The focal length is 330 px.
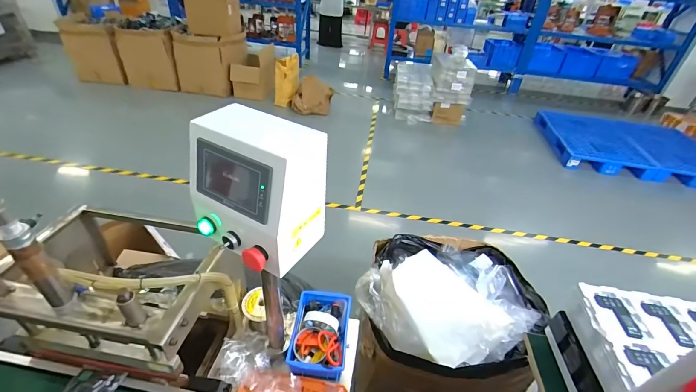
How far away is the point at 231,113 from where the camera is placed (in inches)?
19.28

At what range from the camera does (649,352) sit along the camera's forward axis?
635mm

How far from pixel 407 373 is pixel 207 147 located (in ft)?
3.416

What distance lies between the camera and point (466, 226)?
2.275 m

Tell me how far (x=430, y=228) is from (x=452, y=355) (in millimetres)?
1375

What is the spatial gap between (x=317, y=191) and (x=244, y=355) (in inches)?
19.32

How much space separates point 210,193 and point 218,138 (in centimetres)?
8.5

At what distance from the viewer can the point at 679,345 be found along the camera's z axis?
64.9 cm

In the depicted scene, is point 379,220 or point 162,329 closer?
point 162,329

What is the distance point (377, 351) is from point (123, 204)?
232.3 centimetres

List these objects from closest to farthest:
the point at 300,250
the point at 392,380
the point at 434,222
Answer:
the point at 300,250
the point at 392,380
the point at 434,222

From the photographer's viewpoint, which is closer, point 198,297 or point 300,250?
point 300,250

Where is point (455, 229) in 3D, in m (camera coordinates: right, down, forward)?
(0.733, 0.228, 2.245)

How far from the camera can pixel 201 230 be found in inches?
20.71

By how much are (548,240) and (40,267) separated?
2573 millimetres

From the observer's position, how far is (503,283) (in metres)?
1.187

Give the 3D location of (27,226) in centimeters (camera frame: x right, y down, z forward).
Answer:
(-46.4, 4.4, 47.7)

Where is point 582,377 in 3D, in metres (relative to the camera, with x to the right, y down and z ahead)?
(0.509, 0.394, 0.716)

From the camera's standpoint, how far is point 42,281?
515 millimetres

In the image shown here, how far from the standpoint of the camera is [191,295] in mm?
610

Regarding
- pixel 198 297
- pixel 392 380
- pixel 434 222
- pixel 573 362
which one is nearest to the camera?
pixel 198 297

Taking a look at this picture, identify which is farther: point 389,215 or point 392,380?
point 389,215

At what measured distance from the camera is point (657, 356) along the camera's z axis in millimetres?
627
